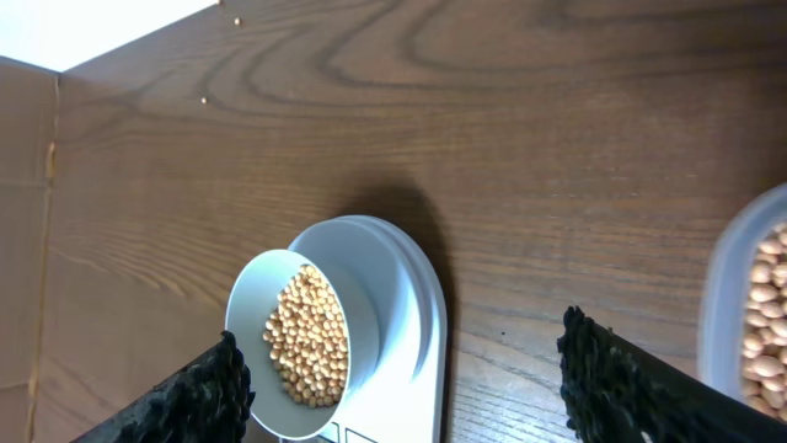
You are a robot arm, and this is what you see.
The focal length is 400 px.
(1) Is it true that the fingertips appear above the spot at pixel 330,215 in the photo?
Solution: No.
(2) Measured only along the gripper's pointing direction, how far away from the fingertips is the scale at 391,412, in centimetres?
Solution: 12.5 cm or so.
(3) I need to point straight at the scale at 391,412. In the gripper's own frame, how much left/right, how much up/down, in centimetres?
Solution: The gripper should go 0.1 cm to the right and 16.8 cm down.
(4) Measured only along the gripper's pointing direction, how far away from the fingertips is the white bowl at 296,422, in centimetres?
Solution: 10.9 cm or so.
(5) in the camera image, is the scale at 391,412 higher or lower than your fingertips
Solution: In the camera image, the scale at 391,412 appears lower than the fingertips.
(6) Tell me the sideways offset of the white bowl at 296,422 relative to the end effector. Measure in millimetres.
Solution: Maybe 61 mm to the left.
